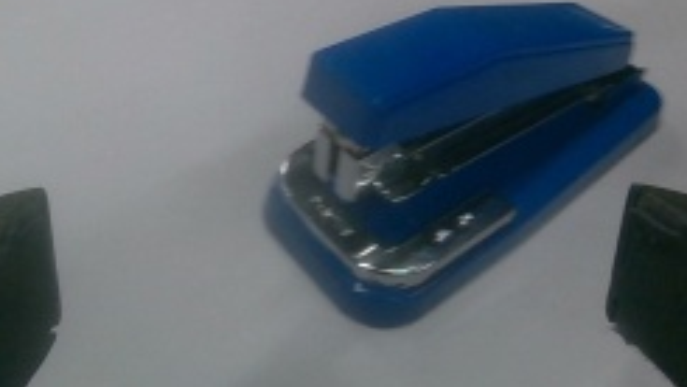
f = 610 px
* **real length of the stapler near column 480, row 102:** 11.5 cm
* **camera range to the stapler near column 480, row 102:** 14.7 cm
